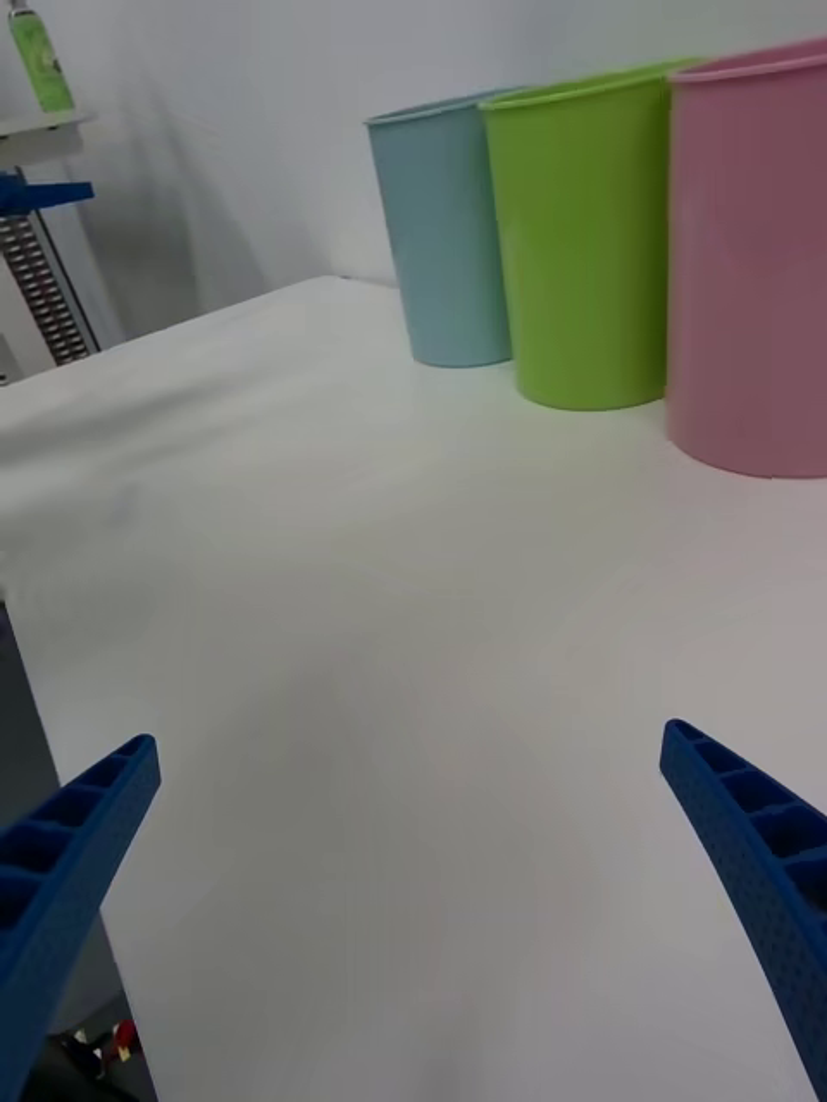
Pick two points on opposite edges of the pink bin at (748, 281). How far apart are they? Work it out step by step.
Real size ≈ 25.7 cm
Opposite edges: (746, 54), (746, 472)
Apparent size = 472 − 54 = 418 px
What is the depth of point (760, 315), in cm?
37.7
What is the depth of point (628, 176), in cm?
44.3
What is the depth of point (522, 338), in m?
0.558
